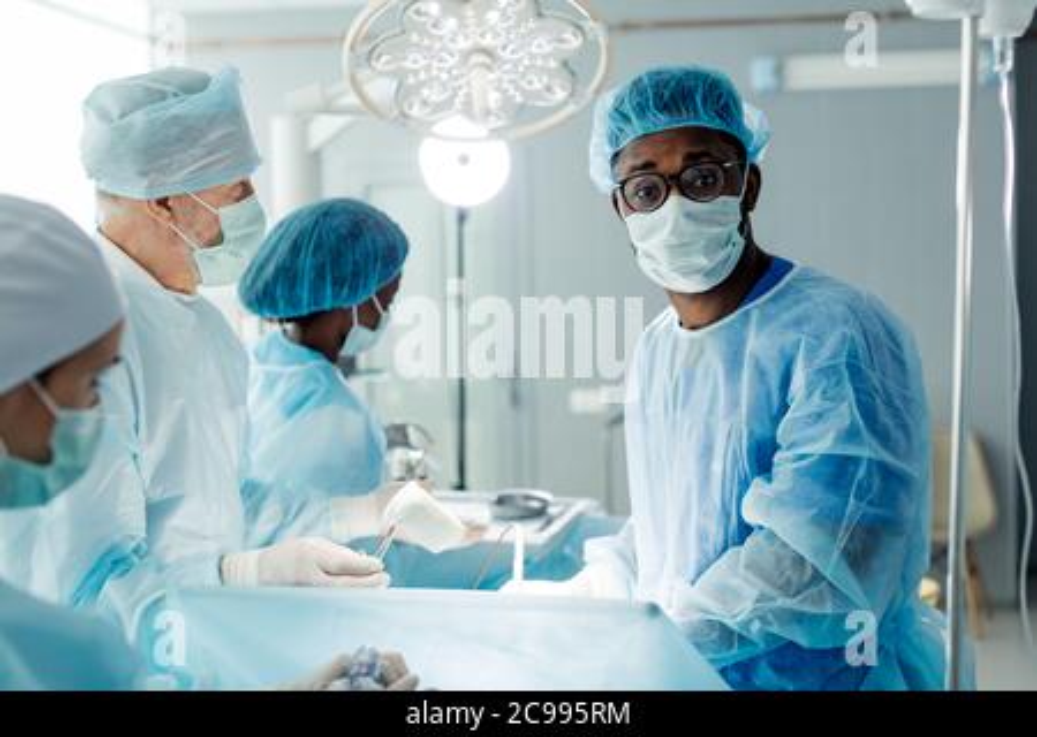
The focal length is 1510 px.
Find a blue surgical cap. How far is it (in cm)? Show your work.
Location: (671, 114)
Edges: (593, 130), (759, 111)
Span in pixels = sqrt((759 - 593)^2 + (130 - 111)^2) = 167 px
True span ≈ 24.0 cm
Depth = focal length * true span / span in pixels = 1510 * 24.0 / 167 = 217.0 cm
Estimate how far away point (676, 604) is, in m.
2.181
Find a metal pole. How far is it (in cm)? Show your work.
Location: (962, 353)
Edges: (952, 689), (971, 17)
Span in pixels = sqrt((971 - 952)^2 + (689 - 17)^2) = 672 px
True span ≈ 91.4 cm
Depth = focal length * true span / span in pixels = 1510 * 91.4 / 672 = 205.4 cm
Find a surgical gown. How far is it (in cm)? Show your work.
Location: (786, 489)
Edges: (754, 305), (819, 687)
Span in pixels = sqrt((819 - 754)^2 + (687 - 305)^2) = 387 px
True span ≈ 54.8 cm
Depth = focal length * true span / span in pixels = 1510 * 54.8 / 387 = 213.8 cm
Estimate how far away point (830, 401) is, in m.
2.096
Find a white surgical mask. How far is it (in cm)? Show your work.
Location: (690, 242)
Edges: (637, 252), (740, 233)
Span in pixels = sqrt((740 - 637)^2 + (252 - 233)^2) = 105 px
True span ≈ 15.0 cm
Depth = focal length * true span / span in pixels = 1510 * 15.0 / 105 = 215.7 cm
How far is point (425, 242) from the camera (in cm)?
235.3
